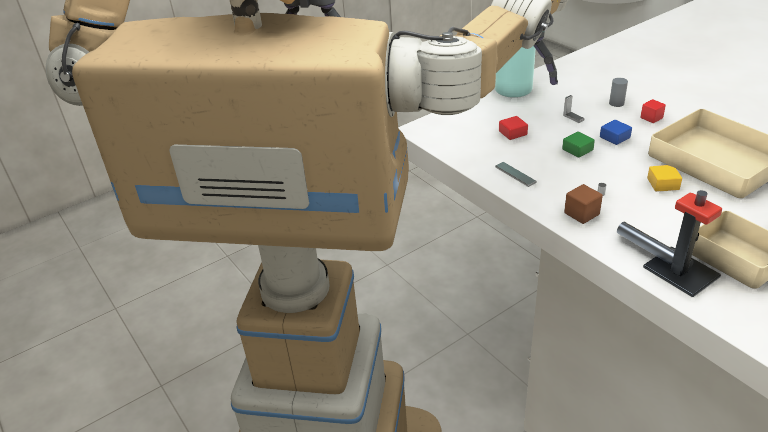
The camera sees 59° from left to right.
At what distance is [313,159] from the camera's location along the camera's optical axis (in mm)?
925

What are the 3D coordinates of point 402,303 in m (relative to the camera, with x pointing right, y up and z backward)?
(0.065, -0.308, -2.407)

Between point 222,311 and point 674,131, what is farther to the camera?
point 222,311

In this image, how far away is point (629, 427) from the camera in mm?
1512

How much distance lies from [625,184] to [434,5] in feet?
8.43

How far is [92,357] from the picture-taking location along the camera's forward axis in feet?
7.54

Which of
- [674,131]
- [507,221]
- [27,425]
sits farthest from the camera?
[27,425]

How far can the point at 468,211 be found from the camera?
2804 millimetres

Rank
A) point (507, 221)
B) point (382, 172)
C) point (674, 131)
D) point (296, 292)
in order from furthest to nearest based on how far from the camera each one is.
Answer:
1. point (674, 131)
2. point (507, 221)
3. point (296, 292)
4. point (382, 172)

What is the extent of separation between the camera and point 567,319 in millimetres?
1538

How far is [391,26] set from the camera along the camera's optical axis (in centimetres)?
361.0

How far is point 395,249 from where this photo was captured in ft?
8.67

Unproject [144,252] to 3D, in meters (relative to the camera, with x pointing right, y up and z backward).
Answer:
(-0.956, -0.146, -2.729)

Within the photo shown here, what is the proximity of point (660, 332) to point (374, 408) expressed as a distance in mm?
585

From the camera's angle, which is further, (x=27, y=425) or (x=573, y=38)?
(x=573, y=38)

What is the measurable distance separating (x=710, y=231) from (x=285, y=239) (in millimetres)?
766

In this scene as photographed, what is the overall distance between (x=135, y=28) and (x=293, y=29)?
23.4 cm

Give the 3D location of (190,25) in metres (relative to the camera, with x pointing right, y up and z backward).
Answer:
(-0.279, 0.274, -0.985)

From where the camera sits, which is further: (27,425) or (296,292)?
(27,425)

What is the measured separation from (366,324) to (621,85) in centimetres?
82.4

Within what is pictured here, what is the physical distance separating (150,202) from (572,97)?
1.02 metres

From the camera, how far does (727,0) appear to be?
2128 mm

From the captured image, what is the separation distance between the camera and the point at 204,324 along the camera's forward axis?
7.836 feet
